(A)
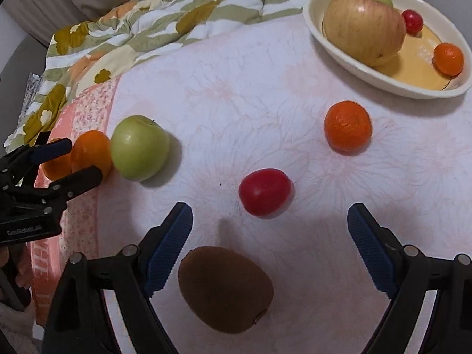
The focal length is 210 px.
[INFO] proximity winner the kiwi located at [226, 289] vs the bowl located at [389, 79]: the kiwi
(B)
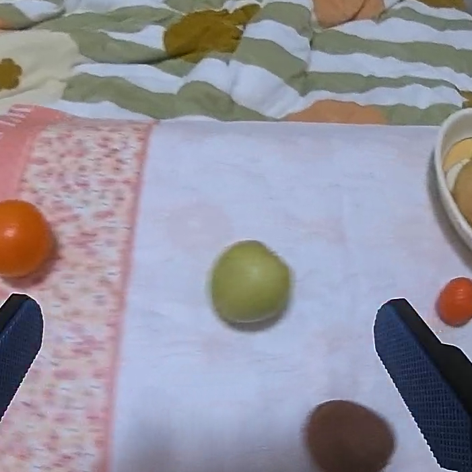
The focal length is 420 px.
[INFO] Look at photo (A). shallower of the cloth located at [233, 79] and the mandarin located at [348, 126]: the mandarin
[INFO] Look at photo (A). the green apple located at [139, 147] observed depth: 13.7 cm
